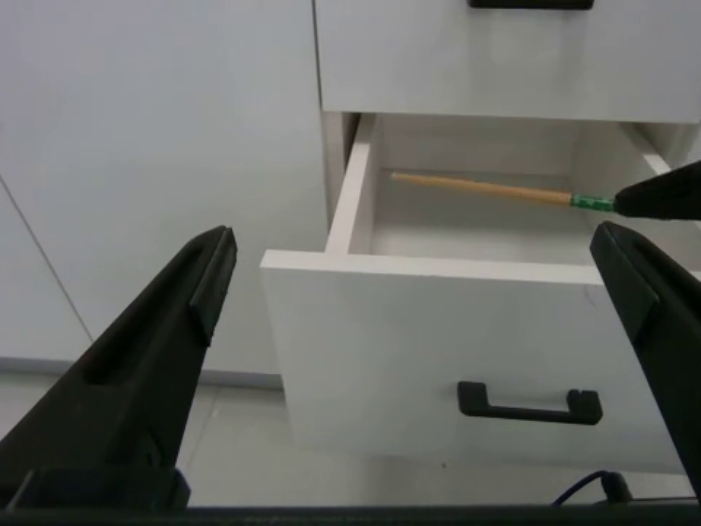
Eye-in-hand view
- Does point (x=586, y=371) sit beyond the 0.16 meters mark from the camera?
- yes
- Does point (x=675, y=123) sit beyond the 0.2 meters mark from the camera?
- yes
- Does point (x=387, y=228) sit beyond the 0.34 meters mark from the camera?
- yes
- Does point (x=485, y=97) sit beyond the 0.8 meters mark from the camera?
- no
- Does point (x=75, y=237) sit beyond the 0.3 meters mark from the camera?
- yes
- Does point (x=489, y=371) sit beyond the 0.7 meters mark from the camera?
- no
